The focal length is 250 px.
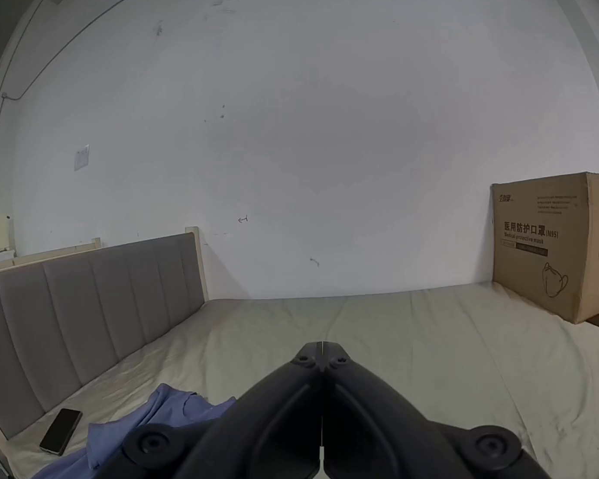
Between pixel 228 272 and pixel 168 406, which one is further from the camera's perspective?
pixel 228 272

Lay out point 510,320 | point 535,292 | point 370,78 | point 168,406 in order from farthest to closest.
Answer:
point 370,78 > point 535,292 > point 510,320 > point 168,406

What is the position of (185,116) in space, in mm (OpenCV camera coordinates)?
(-642, -669, 1167)

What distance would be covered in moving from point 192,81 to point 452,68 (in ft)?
4.665

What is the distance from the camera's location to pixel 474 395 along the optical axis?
349 mm

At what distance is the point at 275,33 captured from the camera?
1036 mm

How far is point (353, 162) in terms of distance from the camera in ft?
3.496

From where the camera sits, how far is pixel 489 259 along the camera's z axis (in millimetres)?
1004

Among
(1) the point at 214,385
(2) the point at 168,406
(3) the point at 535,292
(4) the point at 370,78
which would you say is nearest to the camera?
(2) the point at 168,406

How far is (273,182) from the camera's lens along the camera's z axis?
1.135 metres

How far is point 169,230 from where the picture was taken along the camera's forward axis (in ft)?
4.107

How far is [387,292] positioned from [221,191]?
0.932 metres

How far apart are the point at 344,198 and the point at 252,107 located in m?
0.648

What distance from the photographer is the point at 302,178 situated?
1.112 m

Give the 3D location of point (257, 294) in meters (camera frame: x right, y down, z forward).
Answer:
(-0.211, 0.274, 1.210)

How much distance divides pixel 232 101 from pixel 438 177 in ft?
3.581

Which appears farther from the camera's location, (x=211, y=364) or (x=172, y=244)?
(x=172, y=244)

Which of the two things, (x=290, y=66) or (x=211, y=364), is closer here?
(x=211, y=364)

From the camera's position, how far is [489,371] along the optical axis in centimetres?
39.8

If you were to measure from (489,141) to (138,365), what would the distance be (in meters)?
1.720

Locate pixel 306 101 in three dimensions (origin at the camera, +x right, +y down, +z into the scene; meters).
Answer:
(0.023, -0.658, 1.062)

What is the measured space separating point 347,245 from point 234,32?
1369mm

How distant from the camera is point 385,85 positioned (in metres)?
0.988
